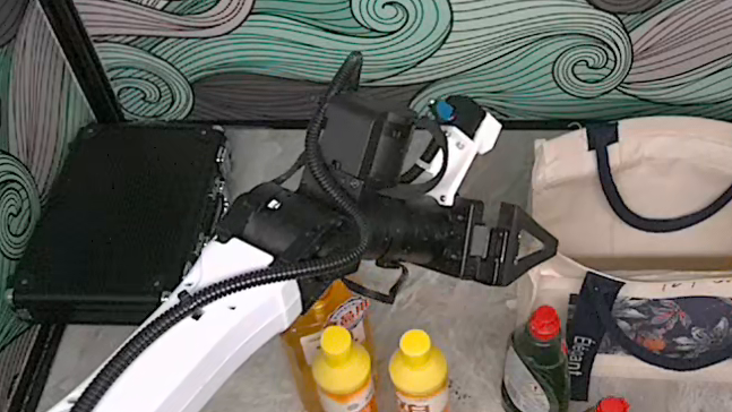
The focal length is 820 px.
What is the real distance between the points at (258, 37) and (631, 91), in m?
0.553
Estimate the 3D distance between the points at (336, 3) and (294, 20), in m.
0.069
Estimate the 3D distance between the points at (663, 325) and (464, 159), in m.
0.346
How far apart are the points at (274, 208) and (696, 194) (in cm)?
56.4
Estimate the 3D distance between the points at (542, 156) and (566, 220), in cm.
13.3
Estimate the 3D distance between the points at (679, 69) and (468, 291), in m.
0.464
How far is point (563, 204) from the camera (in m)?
0.951
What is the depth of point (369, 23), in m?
1.150
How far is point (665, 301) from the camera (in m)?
0.867
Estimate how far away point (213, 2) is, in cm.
112.3
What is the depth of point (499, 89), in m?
1.239
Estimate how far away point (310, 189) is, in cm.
60.0
